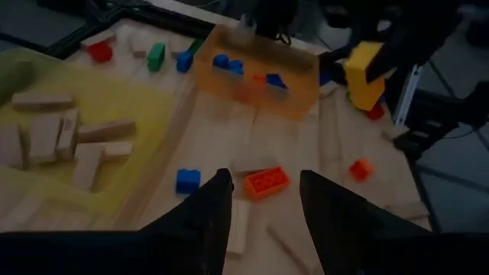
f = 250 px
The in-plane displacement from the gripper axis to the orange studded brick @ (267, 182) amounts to 0.02 metres to the right and 0.14 metres down.
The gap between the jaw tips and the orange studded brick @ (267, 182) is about 0.27 metres.
